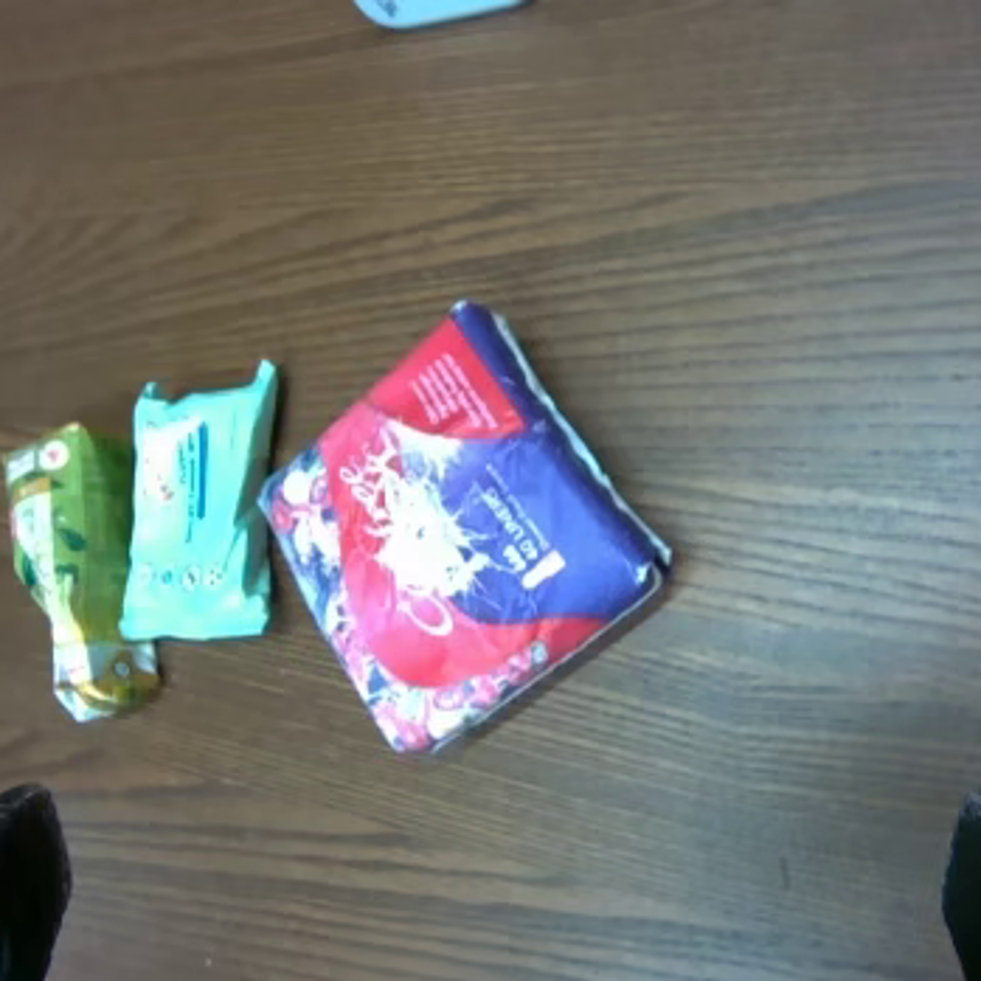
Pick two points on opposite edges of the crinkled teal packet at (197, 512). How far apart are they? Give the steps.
Actual span ≈ 11.4 cm
Endpoints: (194, 635), (201, 393)
Apparent span = √((201 - 194)² + (635 - 393)²) = 242 px
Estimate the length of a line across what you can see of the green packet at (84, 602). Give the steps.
Actual span ≈ 14.3 cm
Endpoints: (63, 429), (99, 719)
Apparent span = √((99 - 63)² + (719 - 429)²) = 292 px
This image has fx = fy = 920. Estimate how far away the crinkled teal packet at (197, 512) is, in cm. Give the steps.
Depth = focal length · actual span / apparent span = 920 · 11.4 / 242 = 43.3 cm
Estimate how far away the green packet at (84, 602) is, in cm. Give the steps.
Depth = focal length · actual span / apparent span = 920 · 14.3 / 292 = 45.1 cm
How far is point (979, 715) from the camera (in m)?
0.316
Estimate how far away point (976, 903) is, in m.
0.088
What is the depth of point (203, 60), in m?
0.496
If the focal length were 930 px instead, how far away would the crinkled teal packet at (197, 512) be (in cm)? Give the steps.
Depth = focal length · actual span / apparent span = 930 · 11.4 / 242 = 43.8 cm
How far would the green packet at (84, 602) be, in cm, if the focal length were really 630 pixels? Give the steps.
Depth = focal length · actual span / apparent span = 630 · 14.3 / 292 = 30.9 cm
